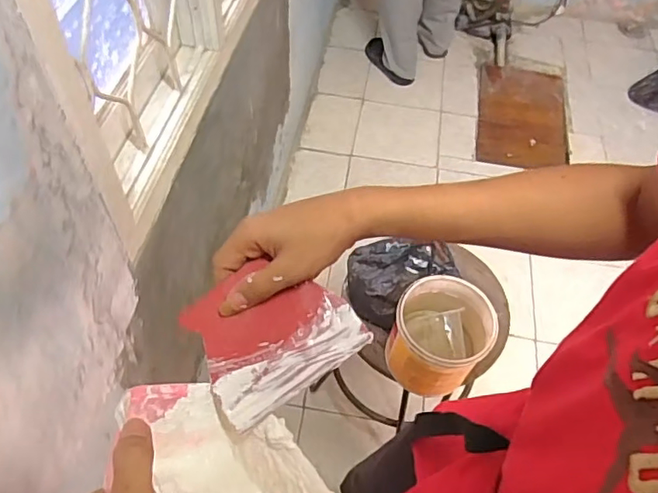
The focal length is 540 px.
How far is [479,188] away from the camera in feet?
1.424

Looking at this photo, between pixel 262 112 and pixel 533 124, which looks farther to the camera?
pixel 533 124

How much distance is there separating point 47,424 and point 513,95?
2.047 metres

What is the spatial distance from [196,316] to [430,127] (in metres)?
1.671

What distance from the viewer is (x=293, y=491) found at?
381mm

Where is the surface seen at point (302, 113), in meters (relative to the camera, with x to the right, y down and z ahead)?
(-0.101, -0.504, 2.057)

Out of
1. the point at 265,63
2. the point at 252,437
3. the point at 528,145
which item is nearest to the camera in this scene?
the point at 252,437

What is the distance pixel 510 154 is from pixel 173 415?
1.807m

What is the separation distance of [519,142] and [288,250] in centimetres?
181.2

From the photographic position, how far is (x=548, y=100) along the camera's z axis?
2.163 m

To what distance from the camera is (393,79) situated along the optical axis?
2071 millimetres

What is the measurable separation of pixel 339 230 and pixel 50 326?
1.154 ft

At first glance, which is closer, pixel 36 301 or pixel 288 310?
pixel 288 310

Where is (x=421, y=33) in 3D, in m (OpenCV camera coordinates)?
(0.364, -0.837, 2.135)

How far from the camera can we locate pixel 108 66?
2.477ft

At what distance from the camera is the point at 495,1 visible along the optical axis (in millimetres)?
2370

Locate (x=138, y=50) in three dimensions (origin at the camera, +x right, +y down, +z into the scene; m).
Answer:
(-0.286, -0.294, 0.816)

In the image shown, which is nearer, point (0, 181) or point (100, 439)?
point (0, 181)

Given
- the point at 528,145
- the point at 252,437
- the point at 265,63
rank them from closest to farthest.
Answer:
the point at 252,437 < the point at 265,63 < the point at 528,145

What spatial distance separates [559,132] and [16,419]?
6.738ft

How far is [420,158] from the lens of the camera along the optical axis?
6.176 feet

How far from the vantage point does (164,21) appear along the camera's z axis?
87.4 centimetres

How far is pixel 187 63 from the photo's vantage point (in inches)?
36.66
